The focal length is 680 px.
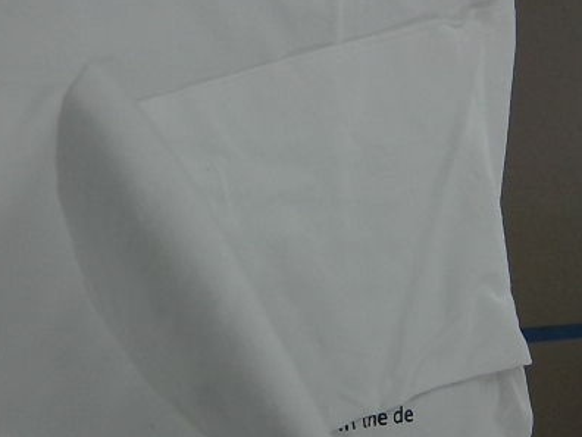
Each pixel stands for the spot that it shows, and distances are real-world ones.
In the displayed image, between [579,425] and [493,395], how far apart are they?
0.085 m

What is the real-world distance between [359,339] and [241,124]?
0.129 metres

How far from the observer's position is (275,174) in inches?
13.84

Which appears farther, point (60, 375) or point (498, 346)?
point (498, 346)

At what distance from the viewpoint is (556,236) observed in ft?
1.537

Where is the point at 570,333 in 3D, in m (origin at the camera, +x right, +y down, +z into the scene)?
(0.189, 0.078, 0.465)

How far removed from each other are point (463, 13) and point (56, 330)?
31.9 centimetres

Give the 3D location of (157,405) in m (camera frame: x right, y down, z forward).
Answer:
(-0.059, 0.082, 0.304)

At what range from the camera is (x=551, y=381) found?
17.71 inches

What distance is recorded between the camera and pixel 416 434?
381mm

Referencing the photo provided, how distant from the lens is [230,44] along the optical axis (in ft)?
1.137

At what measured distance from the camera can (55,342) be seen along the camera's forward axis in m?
0.284

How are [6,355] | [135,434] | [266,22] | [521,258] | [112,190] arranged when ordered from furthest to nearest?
[521,258] → [266,22] → [135,434] → [6,355] → [112,190]

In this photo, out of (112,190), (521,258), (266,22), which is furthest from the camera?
(521,258)

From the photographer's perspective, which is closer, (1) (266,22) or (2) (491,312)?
(1) (266,22)

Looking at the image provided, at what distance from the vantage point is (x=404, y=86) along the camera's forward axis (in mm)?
408

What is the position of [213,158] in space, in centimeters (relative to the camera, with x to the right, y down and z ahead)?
(-3.8, -2.9, 33.3)

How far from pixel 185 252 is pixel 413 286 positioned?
21.5cm

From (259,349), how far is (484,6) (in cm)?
34.8

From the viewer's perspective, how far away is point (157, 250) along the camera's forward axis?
0.688 feet

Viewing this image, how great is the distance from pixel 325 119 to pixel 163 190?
0.172 meters

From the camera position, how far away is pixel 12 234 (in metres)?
0.280

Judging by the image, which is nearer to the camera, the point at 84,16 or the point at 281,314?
the point at 84,16
